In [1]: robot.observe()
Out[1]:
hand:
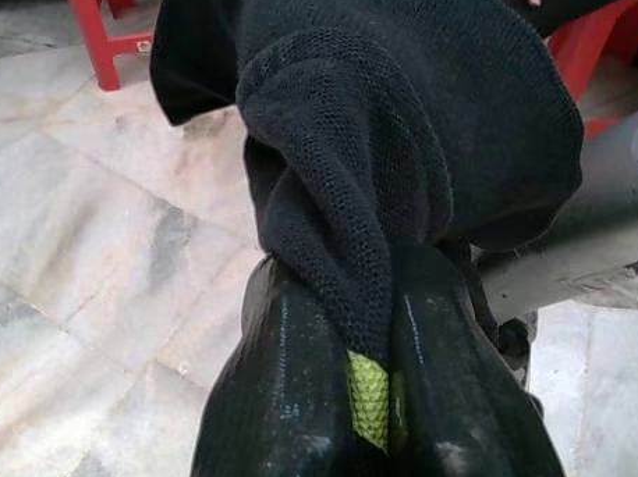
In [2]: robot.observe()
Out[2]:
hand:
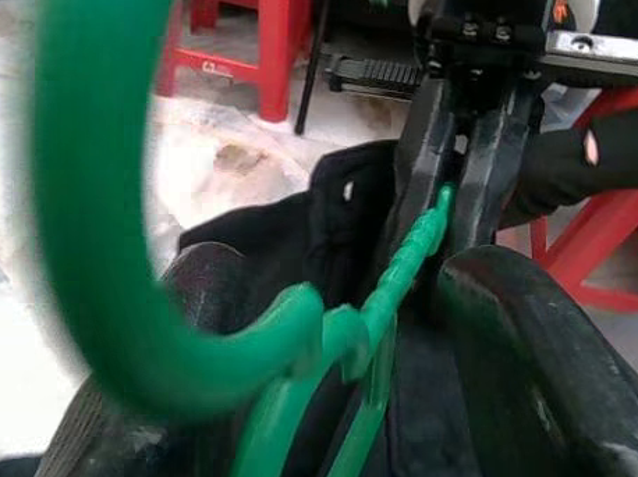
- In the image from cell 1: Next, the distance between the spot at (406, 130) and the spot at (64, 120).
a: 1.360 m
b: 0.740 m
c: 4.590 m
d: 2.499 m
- a
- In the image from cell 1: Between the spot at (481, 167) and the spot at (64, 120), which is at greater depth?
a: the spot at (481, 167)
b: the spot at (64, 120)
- b
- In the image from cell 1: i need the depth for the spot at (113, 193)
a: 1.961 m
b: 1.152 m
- b
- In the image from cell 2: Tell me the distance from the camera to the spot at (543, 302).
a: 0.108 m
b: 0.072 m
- b
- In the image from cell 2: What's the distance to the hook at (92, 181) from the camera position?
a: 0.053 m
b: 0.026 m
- a
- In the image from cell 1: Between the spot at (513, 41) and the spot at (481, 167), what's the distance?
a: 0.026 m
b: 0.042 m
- a
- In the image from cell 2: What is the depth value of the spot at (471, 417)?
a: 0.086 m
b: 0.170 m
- a
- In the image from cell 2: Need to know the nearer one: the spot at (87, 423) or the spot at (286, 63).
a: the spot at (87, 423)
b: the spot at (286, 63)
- a
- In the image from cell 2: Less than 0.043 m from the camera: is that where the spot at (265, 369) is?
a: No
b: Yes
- a
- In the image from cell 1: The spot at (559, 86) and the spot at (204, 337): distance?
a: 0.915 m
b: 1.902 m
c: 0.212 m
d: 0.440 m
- a
